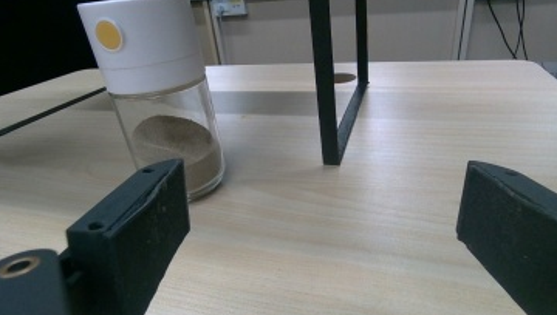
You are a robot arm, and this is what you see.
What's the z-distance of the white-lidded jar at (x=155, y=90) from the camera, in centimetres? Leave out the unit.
24.1
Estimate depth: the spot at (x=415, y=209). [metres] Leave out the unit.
0.248
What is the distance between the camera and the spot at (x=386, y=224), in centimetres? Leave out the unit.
23.7
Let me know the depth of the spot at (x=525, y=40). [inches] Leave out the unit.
51.3
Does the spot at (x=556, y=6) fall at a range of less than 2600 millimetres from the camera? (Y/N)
Y
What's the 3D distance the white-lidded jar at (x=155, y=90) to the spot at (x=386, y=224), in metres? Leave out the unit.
0.189
